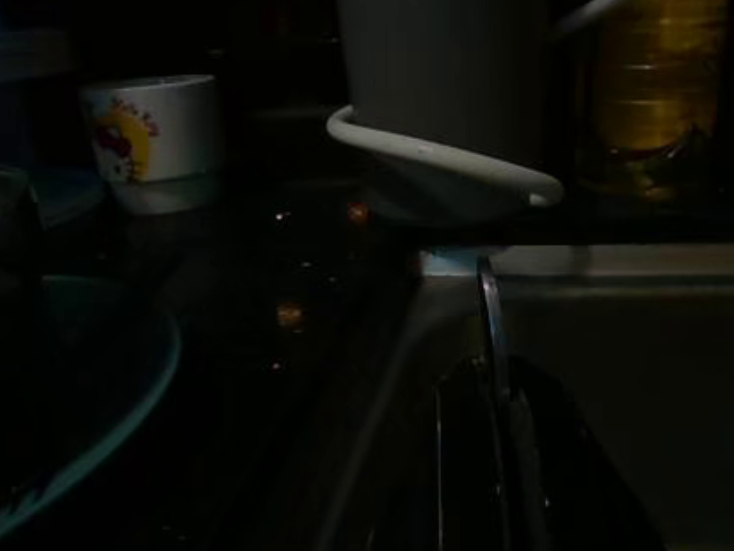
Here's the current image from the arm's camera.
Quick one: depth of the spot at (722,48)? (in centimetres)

38 cm

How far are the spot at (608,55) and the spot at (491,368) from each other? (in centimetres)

36 cm

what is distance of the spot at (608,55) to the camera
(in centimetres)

40 cm

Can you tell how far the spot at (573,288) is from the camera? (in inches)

15 in

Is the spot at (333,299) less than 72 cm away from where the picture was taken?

yes

